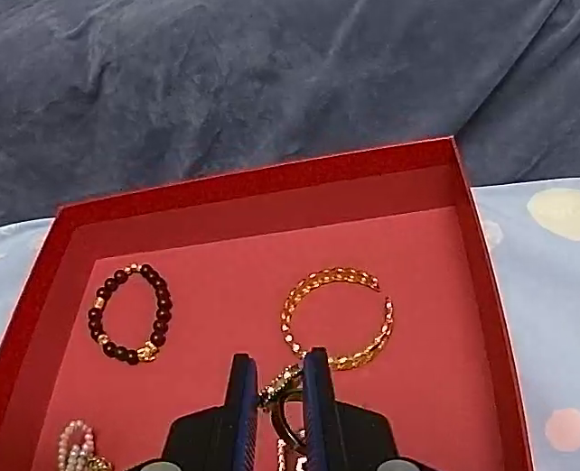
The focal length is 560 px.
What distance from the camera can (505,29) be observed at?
633 mm

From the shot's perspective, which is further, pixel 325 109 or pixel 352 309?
pixel 325 109

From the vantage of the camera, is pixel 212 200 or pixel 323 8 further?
pixel 323 8

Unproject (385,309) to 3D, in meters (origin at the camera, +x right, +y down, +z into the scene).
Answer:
(0.048, 0.038, 0.278)

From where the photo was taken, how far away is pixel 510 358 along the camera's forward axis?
0.19 meters

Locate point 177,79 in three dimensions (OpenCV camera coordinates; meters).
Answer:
(-0.158, -0.219, 0.752)

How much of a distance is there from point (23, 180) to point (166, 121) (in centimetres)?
31.9

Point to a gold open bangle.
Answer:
(337, 316)

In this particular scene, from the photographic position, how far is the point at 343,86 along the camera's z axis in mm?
713

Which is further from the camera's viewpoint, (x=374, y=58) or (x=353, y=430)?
(x=374, y=58)

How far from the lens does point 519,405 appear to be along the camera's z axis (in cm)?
17.5

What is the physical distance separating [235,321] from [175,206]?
0.08 metres

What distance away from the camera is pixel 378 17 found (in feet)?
2.17

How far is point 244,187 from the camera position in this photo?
0.31 m

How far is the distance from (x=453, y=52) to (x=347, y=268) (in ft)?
1.55

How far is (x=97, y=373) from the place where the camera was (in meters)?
0.29

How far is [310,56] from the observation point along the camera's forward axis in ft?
2.31

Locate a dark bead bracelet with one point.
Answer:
(134, 316)

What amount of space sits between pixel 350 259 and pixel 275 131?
1.604 ft

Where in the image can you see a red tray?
(500, 325)
